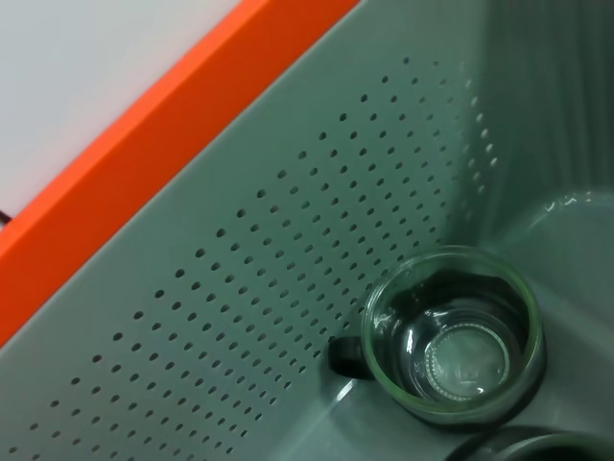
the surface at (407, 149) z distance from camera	23.9 cm
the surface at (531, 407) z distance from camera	26.0 cm
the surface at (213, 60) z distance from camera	17.3 cm
